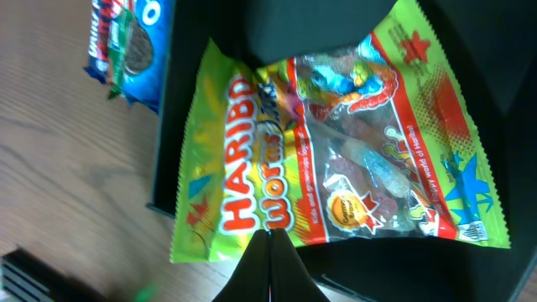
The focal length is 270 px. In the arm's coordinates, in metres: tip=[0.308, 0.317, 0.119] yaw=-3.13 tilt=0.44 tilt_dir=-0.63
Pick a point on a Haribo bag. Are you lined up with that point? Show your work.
Haribo bag: at (332, 154)
Spot straight below the gripper: (309, 191)
Error right in the image ≈ 0.011 m
Error up in the image ≈ 0.021 m
Image right, in the arm's axes = (cos(yaw), sin(yaw)) = (cos(-3.13), sin(-3.13)) = (-1.000, -0.012)
Image up, in the arm's axes = (-sin(yaw), cos(yaw)) = (0.012, -1.000)
Move = error right × image right + error up × image up = 0.011 × (-1.000, -0.012) + 0.021 × (0.012, -1.000) = (-0.011, -0.021) m
New position = tip + move = (0.308, 0.317) + (-0.011, -0.021) = (0.297, 0.296) m
Length of the move = √((-0.011)² + (-0.021)²) = 0.024 m
Lined up (within 0.02 m)? 0.024 ≥ 0.02, so no
